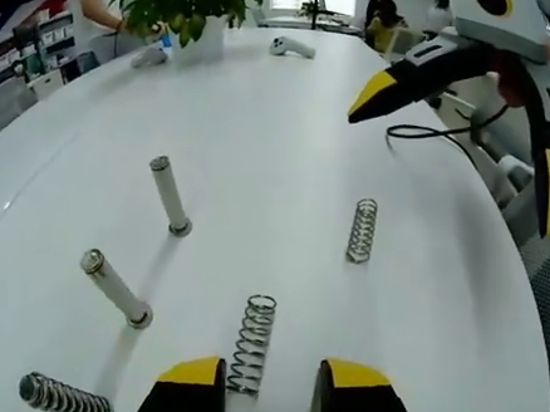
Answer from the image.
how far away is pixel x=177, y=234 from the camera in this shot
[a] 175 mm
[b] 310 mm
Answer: [a] 175 mm
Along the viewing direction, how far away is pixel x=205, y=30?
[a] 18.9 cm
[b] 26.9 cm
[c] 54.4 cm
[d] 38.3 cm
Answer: [c] 54.4 cm
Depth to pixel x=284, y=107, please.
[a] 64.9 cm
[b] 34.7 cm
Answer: [b] 34.7 cm
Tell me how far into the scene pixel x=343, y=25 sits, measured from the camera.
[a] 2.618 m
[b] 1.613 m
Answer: [a] 2.618 m
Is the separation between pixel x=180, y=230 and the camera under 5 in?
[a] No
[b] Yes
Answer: [a] No
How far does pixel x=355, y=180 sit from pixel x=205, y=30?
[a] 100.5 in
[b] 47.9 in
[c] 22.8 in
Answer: [c] 22.8 in
